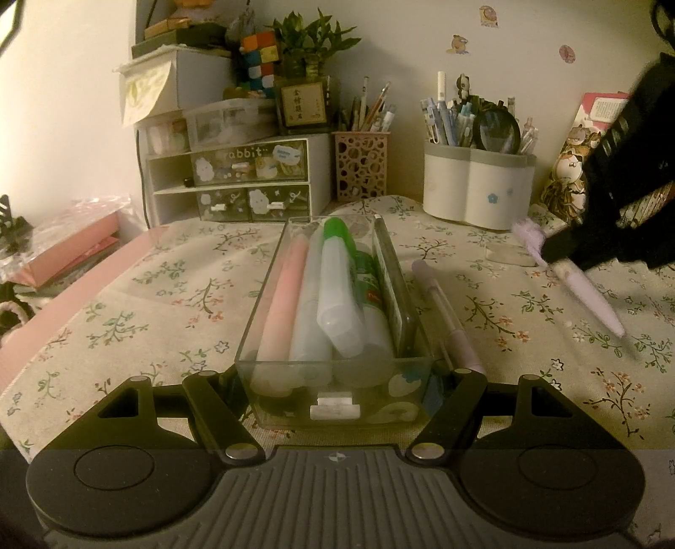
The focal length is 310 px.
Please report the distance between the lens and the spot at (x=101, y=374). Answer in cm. The distance from the camera to the spot at (x=101, y=374) is 15.0 cm.
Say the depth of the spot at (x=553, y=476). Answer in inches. The spot at (x=553, y=476) is at a depth of 1.7 in.
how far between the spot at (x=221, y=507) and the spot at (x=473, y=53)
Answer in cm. The direct distance between the spot at (x=221, y=507) and the spot at (x=473, y=53) works out to 51.7 cm.
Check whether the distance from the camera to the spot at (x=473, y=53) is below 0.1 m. no
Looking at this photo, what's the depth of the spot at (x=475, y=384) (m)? Relative to the camera, the spot at (x=475, y=384) sits at a depth of 0.085 m.
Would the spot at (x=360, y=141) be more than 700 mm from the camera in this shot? no
